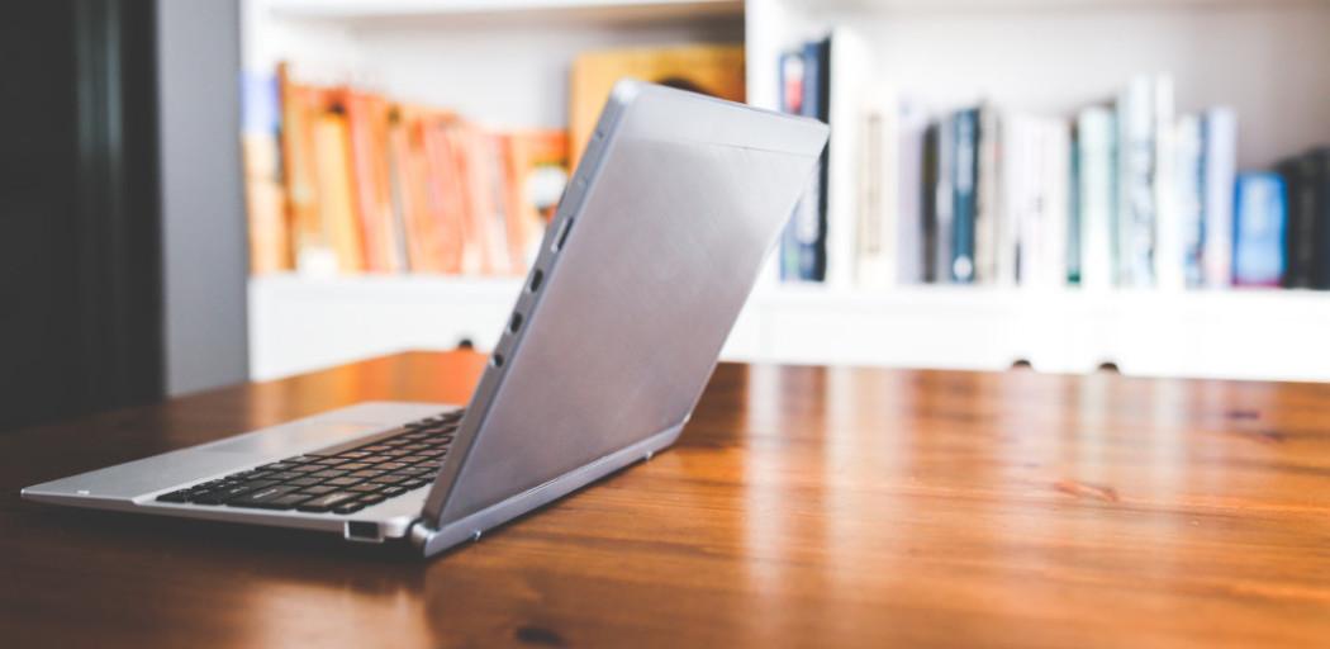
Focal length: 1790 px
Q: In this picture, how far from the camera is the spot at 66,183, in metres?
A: Approx. 1.835 m.
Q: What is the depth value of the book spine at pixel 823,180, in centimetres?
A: Approx. 173.7 cm.
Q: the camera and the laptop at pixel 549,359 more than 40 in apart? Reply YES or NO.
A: NO.
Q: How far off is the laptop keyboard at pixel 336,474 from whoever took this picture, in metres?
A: Approx. 0.869 m.
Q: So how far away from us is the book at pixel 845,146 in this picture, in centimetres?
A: Approx. 173.1 cm.
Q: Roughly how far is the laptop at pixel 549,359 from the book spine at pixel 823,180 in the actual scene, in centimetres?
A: Approx. 96.0 cm.
